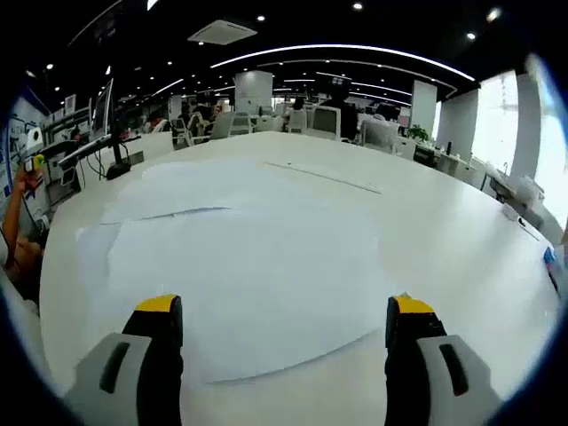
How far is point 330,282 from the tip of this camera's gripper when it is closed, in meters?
0.04

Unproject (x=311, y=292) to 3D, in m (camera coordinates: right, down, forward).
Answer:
(0.023, 0.066, 0.148)

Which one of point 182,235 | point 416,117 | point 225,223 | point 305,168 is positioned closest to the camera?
point 182,235

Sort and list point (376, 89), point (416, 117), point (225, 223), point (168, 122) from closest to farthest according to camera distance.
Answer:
point (225, 223)
point (168, 122)
point (416, 117)
point (376, 89)

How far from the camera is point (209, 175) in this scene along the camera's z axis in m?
0.38

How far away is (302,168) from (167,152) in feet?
6.67

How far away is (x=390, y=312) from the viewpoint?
0.08m

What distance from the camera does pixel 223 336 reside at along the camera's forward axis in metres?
0.11

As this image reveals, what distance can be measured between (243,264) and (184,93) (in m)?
6.41

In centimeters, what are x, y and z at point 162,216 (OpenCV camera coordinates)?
(-17.9, 0.1, 23.4)

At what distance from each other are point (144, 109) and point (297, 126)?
5.06 meters

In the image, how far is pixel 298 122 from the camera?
3282 millimetres

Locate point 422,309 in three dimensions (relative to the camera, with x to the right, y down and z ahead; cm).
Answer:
(7.6, 5.1, 7.1)

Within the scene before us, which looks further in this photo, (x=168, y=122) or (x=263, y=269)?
(x=168, y=122)

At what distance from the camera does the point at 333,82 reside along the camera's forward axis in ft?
7.51

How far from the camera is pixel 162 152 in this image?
1717 mm

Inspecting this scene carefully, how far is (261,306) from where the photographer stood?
13.4 centimetres

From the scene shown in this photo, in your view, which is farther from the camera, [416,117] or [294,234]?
[416,117]

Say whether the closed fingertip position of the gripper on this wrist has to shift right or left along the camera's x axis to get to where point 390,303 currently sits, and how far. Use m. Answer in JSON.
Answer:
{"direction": "right", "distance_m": 0.050}

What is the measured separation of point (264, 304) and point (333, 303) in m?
0.06

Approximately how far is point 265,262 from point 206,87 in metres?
6.29

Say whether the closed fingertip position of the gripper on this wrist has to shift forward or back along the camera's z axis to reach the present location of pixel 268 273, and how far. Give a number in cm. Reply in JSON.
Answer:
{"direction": "forward", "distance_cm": 3.6}

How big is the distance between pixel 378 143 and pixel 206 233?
2.30m

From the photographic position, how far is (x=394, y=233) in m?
0.22

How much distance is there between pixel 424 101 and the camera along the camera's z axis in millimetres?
3308

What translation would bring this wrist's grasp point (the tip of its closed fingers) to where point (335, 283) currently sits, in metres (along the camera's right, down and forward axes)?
(0.035, 0.006, 0.028)

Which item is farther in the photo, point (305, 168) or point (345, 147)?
point (345, 147)
